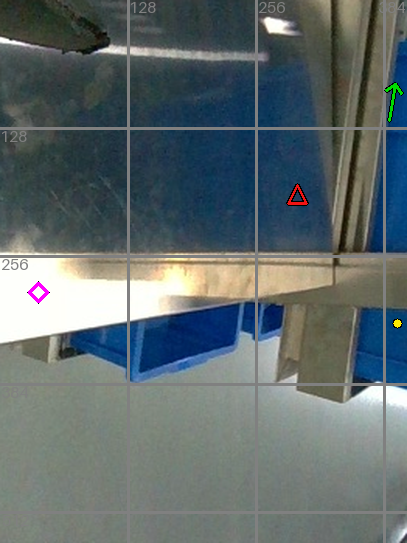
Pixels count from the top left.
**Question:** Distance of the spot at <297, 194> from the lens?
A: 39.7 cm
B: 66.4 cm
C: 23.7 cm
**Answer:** B

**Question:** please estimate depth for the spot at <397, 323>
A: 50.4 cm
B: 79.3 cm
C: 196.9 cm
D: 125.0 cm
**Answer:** B

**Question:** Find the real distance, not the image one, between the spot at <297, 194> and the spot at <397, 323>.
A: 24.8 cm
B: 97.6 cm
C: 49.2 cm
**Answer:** A

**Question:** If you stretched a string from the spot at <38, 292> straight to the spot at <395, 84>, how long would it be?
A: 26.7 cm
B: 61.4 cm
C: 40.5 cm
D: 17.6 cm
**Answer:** B

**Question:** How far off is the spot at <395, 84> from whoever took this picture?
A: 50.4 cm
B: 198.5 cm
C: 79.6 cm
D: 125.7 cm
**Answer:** C

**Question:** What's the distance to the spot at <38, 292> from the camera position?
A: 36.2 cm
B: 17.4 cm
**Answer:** A

